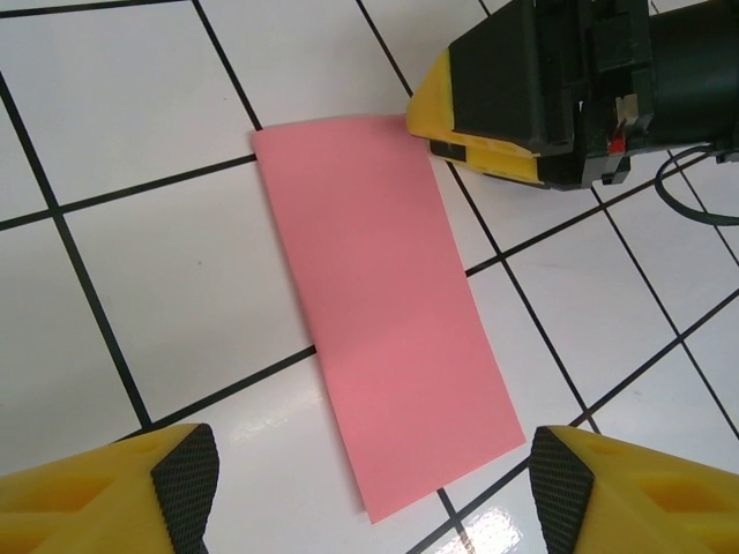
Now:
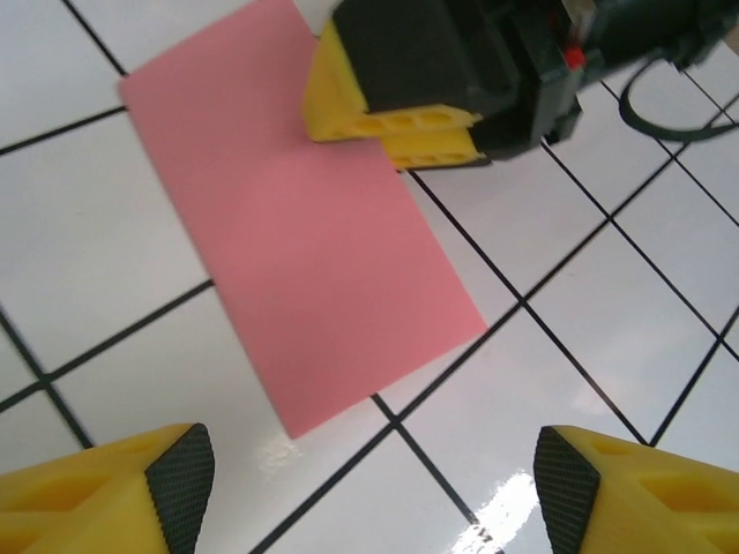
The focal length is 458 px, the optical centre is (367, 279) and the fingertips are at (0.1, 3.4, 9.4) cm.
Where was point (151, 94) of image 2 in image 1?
[283, 151]
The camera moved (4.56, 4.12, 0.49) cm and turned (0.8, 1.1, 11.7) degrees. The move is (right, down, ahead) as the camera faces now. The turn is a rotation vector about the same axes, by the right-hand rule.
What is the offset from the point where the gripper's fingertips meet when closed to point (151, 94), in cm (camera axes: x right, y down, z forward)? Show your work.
Match in image 1: (283, 151)
Lens distortion: small
Without the rotation = (283, 151) rotated by (-0.8, -1.1, -11.7) degrees = (251, 178)
Disparity in x = 251 − 151 = 100 px
Pixels from centre = 251 − 367 = -116 px
Depth = (focal length × move right − pixels from centre × move ahead) ÷ disparity = (458 × 4.56 − (-116) × 0.49) ÷ 100 = (2088.48 − (-56.84)) ÷ 100 = 2145.32 ÷ 100 = 21.5 cm
Right of the camera = (x − centre x) × depth ÷ focal length = (151 − 367) × 21.5 ÷ 458 = -10.1 cm
Down from the camera = (y − centre y) × depth ÷ focal length = (94 − 279) × 21.5 ÷ 458 = -8.7 cm
Offset = (right, down, depth) − fingertips = (-10.1, -8.7, 21.5) − (0.1, 3.4, 9.4) = (-10.2, -12.1, 12.1) cm
Would the fingertips close on that exact spot? no
